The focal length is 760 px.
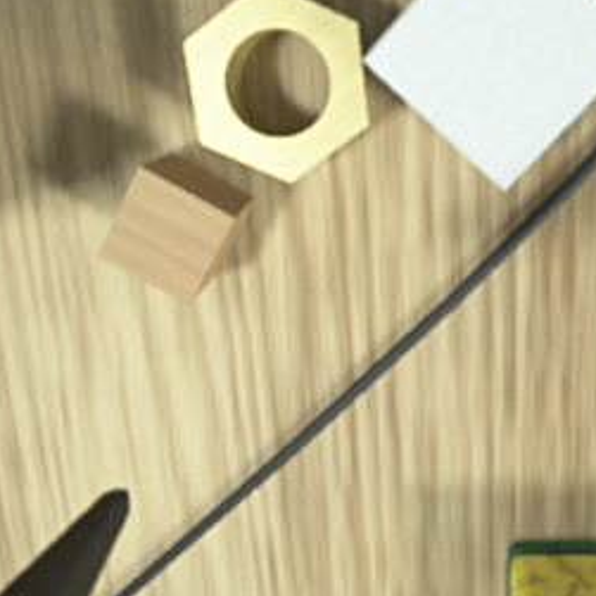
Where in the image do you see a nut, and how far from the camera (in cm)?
(231, 103), 17.5 cm

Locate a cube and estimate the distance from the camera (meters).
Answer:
(504, 46), 0.142 meters

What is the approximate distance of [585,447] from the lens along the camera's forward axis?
0.685ft

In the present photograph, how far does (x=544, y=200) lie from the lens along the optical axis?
7.33 inches

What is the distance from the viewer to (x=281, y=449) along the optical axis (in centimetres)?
21.9

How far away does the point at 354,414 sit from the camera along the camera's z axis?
21.5cm

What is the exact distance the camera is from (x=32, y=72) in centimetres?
19.7
